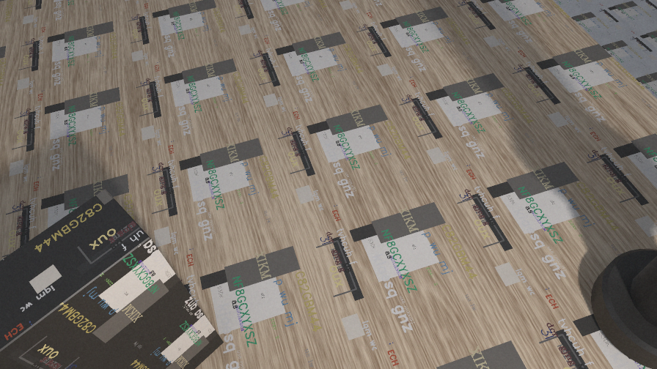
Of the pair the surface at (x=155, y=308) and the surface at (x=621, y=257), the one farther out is the surface at (x=621, y=257).
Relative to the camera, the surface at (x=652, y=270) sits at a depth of 0.42 meters.
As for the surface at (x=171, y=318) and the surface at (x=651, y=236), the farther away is the surface at (x=651, y=236).
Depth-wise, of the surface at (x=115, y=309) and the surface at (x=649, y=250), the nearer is the surface at (x=115, y=309).
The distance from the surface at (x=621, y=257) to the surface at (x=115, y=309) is 0.45 meters.
